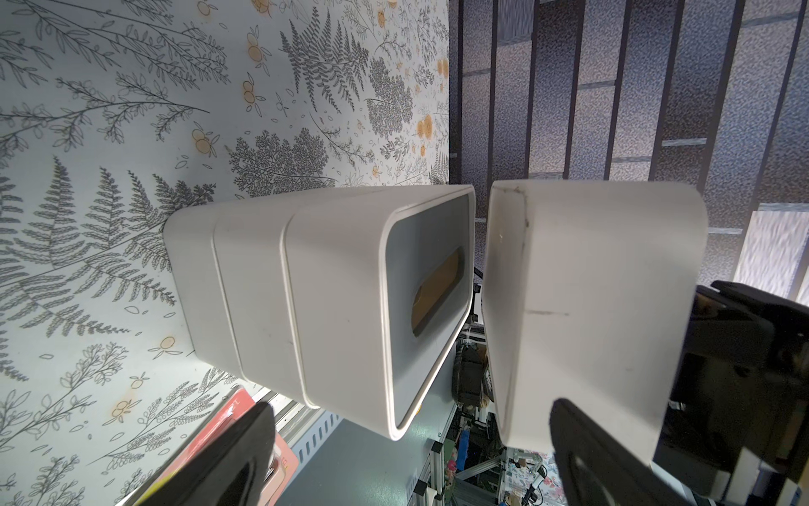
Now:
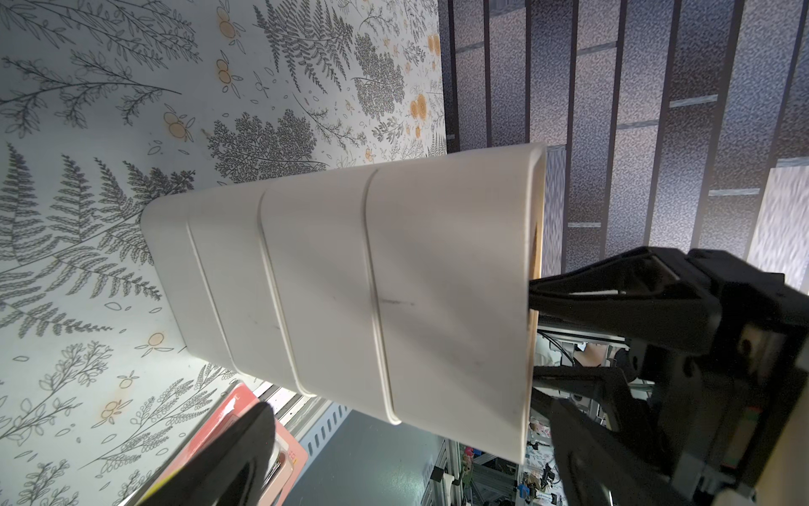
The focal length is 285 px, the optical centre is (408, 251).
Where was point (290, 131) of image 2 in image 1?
[305, 148]
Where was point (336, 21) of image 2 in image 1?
[354, 46]
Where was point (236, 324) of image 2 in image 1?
[249, 335]
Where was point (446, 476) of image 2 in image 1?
[429, 490]
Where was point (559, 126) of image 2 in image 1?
[557, 154]
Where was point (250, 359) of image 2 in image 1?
[259, 369]
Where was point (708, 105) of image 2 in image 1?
[697, 147]
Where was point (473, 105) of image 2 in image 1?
[477, 127]
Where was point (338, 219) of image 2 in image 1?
[360, 254]
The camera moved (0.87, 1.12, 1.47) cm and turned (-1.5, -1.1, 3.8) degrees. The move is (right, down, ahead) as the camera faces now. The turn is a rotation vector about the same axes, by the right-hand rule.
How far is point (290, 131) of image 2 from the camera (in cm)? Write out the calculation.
Match in image 1: (305, 148)
Lens distortion: small
With the camera's turn undone = (305, 148) rotated by (1.5, 1.1, -3.8) degrees = (303, 147)
Disparity in y = 147 − 131 = 16 px
Pixels from centre = 147 − 251 = -104 px
Depth = (focal length × move down − pixels from centre × move ahead) / disparity = (285 × 1.12 − (-104) × 1.47) / 16 = (319.2 − (-152.88)) / 16 = 472.08 / 16 = 29.5 cm
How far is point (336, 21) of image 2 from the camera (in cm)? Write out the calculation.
Match in image 1: (354, 46)
Lens distortion: small, but non-square pixels can throw off triangulation
Estimated depth ≈ 34.9 cm
